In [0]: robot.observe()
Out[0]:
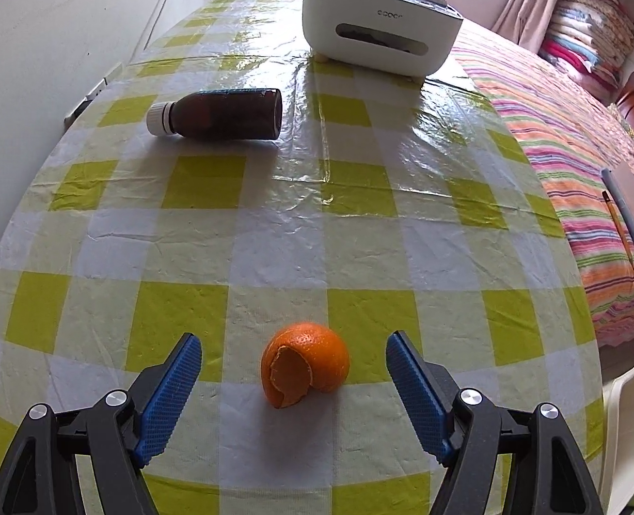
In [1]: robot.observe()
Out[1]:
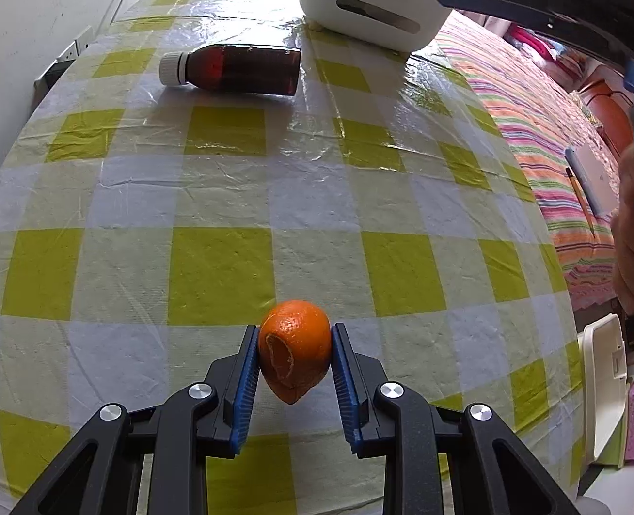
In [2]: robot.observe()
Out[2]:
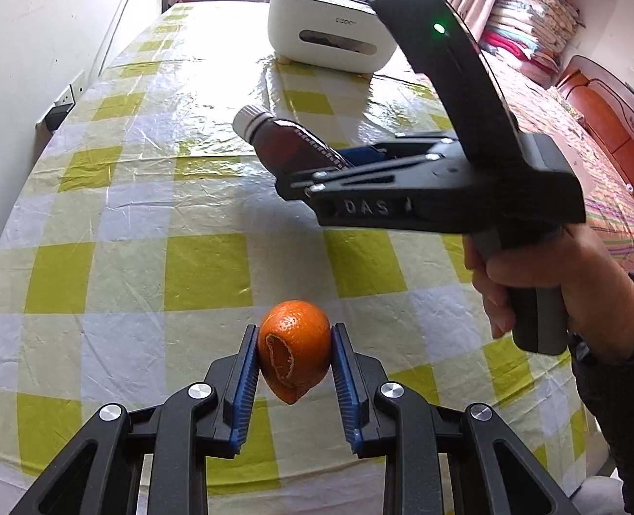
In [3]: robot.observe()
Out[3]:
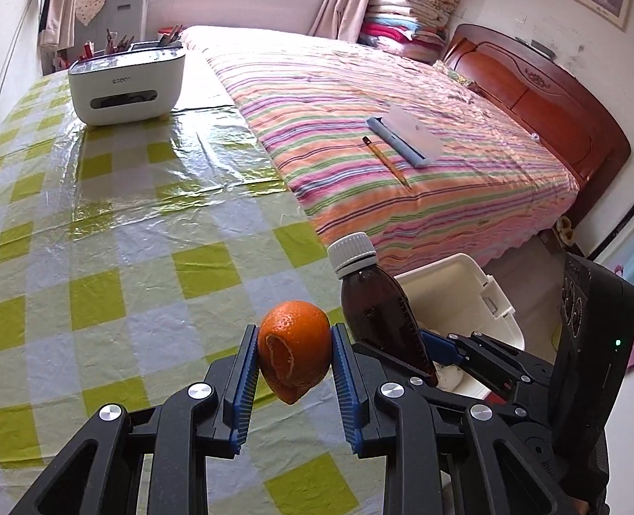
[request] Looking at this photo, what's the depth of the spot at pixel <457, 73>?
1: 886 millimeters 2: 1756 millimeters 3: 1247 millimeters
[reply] 2
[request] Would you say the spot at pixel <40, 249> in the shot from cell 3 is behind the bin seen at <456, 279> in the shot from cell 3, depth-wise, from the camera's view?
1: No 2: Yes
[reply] 1
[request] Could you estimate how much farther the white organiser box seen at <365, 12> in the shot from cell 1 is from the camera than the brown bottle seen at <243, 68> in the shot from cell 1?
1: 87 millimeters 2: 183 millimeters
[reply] 1
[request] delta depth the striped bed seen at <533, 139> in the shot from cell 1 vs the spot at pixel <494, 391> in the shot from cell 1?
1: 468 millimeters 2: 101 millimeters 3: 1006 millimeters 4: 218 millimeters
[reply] 4
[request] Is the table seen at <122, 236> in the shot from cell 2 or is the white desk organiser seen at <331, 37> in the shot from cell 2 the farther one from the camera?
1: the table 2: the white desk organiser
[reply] 2
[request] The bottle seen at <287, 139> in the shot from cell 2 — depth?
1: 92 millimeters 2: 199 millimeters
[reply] 2
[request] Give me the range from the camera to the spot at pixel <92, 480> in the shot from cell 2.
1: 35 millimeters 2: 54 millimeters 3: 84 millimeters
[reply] 1
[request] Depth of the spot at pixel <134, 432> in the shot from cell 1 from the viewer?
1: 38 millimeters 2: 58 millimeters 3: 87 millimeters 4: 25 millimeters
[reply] 2
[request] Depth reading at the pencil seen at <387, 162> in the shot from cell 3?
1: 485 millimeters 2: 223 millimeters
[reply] 1
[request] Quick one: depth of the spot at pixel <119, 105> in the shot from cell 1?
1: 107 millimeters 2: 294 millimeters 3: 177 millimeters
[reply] 3
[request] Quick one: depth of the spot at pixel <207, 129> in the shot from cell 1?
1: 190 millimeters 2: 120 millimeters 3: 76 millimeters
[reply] 1
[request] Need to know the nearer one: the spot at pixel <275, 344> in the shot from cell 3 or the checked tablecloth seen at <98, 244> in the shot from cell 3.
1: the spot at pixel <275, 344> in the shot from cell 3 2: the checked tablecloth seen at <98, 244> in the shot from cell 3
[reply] 1
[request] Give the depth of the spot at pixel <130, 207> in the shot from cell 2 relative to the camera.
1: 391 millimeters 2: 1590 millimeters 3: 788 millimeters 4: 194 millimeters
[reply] 4
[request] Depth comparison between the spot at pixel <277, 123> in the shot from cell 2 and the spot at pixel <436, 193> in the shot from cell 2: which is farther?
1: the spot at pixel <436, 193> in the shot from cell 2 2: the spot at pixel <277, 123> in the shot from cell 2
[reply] 2
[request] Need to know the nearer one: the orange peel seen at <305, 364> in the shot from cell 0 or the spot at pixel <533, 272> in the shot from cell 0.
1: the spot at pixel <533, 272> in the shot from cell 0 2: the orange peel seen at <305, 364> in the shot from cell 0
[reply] 2
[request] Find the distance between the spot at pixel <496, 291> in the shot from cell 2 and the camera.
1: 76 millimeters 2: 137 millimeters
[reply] 2
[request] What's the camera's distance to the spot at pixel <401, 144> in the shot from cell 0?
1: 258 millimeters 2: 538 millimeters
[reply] 1
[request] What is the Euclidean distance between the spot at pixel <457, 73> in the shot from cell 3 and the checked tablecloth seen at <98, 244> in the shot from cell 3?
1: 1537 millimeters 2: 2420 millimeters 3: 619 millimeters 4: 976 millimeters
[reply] 2
